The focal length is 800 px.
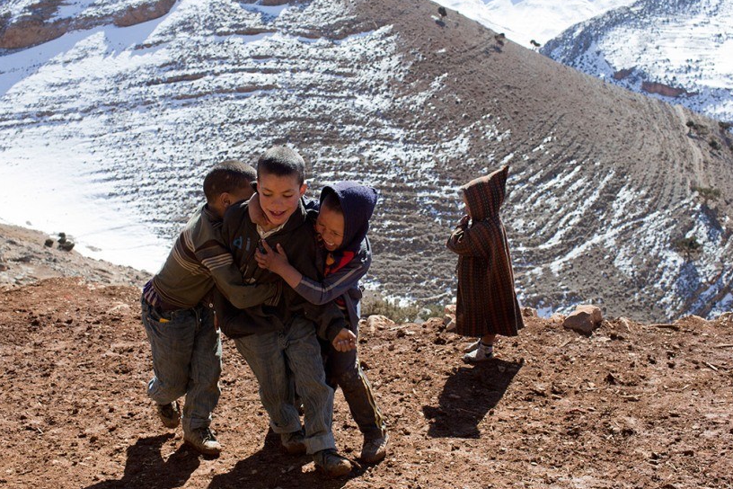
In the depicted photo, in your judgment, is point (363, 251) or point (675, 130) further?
point (675, 130)

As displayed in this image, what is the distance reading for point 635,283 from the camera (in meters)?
21.9

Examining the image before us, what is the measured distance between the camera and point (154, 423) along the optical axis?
14.1 ft

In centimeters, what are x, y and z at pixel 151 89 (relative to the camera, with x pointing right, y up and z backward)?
(-896, 646, -3328)

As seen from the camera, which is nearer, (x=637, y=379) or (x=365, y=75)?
(x=637, y=379)

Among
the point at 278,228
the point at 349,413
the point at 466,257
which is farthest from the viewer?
the point at 466,257

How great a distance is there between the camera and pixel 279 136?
2866 centimetres

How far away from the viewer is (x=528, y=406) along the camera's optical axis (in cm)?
450

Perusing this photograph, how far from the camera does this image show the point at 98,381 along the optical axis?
4992mm

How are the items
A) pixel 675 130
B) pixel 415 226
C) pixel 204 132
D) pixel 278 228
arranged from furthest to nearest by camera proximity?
pixel 675 130 → pixel 204 132 → pixel 415 226 → pixel 278 228

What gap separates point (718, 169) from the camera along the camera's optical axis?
3163cm

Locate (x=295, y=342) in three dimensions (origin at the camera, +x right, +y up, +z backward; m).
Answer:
(-0.31, -0.42, -3.45)

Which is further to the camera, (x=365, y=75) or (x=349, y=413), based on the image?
(x=365, y=75)

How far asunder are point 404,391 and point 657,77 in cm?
6651

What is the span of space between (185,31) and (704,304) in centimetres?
2722

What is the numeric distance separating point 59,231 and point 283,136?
28.6ft

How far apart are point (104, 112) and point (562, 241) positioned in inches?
748

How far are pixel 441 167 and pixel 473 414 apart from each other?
2355cm

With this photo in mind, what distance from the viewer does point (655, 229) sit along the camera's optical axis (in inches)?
990

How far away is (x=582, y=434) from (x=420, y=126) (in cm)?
2691

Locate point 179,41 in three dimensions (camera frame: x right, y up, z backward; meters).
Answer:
(-8.73, 9.44, -37.16)

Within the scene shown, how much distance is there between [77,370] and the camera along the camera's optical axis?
515cm

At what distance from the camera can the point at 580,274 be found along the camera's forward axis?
21.8m
